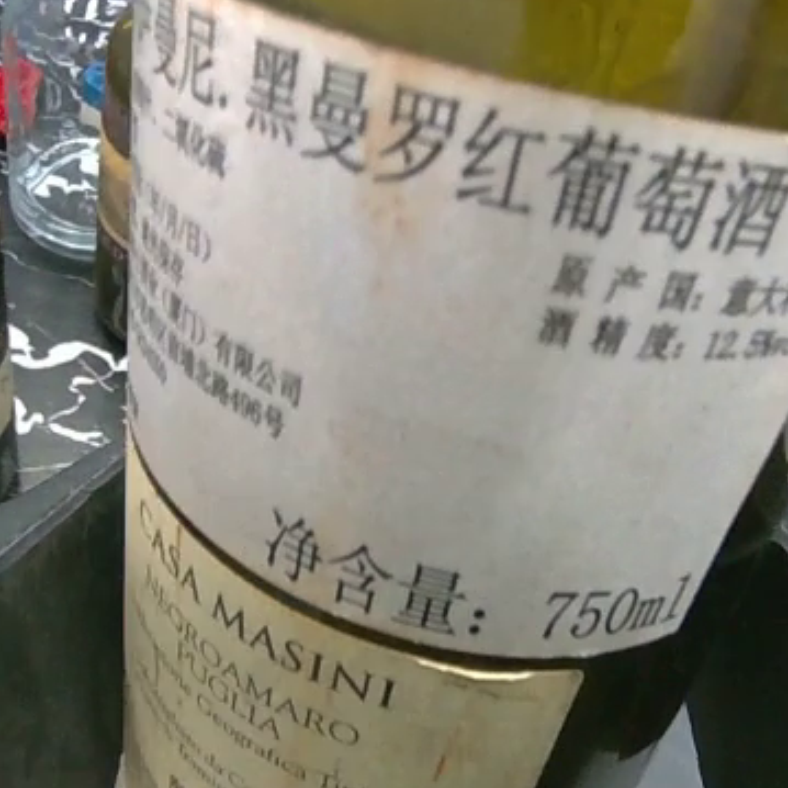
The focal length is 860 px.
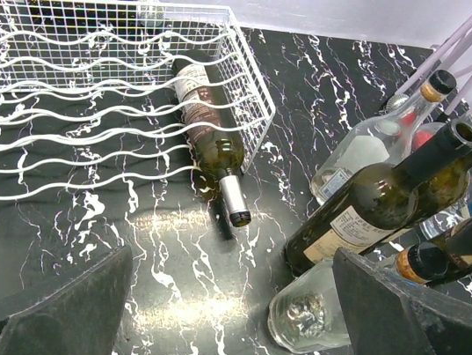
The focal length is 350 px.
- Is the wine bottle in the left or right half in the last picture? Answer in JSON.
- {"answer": "right"}
